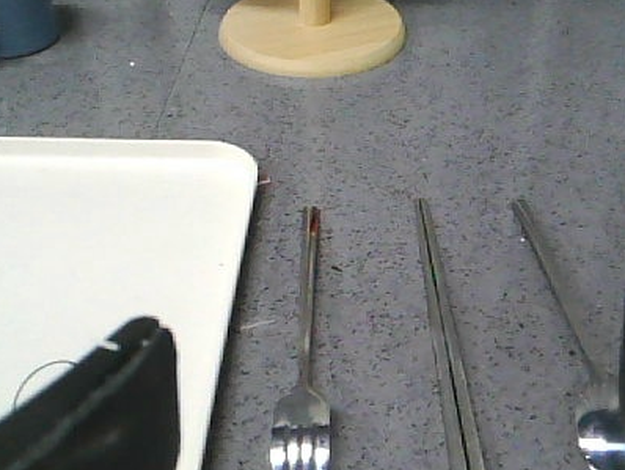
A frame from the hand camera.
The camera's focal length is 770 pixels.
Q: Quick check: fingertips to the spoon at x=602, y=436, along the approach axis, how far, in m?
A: roughly 0.169 m
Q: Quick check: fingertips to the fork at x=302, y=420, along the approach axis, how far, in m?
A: roughly 0.172 m
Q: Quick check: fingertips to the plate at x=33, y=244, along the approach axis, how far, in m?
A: roughly 0.268 m
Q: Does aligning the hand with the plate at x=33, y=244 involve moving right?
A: no
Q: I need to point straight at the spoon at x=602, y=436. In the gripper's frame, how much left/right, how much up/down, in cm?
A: right by 8.5 cm, down by 15.5 cm
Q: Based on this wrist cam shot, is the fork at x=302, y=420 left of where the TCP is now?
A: yes
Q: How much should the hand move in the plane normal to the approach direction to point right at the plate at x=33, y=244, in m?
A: left by 0.192 m, down by 0.117 m
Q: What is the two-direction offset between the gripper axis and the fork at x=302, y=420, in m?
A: left by 0.041 m, down by 0.151 m
